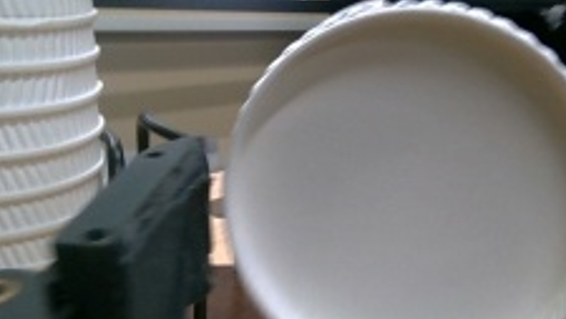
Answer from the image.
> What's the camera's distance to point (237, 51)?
Approximately 1.804 m.
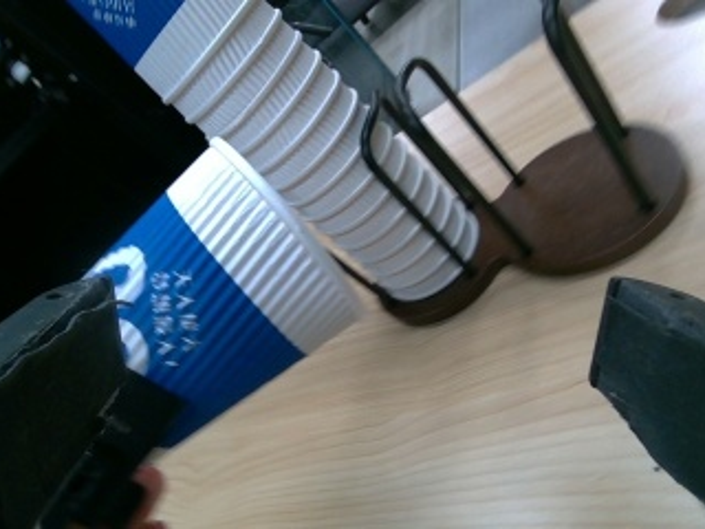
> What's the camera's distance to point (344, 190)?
Approximately 0.274 m.
